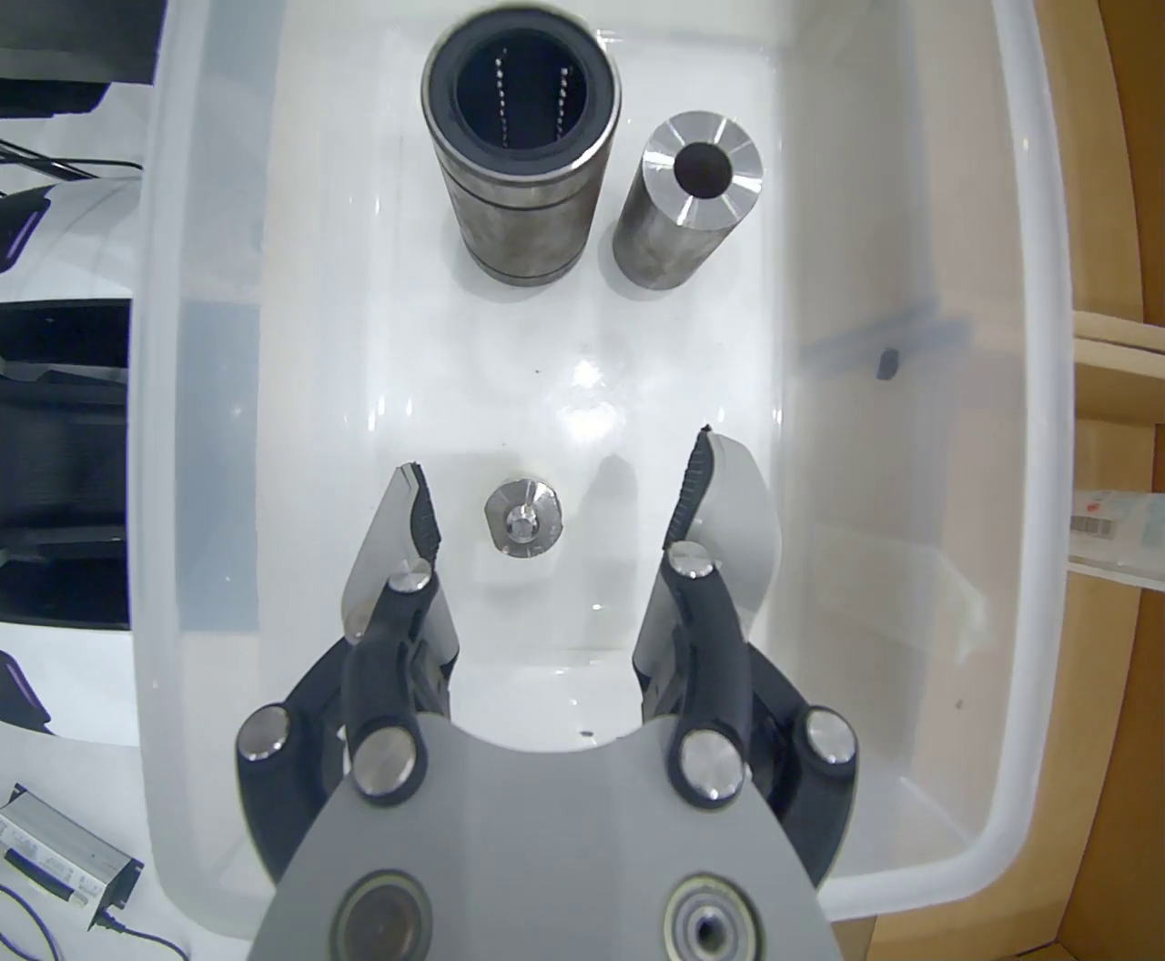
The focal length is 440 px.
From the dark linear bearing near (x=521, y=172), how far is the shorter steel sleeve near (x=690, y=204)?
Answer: 54 mm.
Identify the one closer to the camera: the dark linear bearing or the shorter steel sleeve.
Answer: The dark linear bearing.
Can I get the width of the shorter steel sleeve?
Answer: 36 mm.
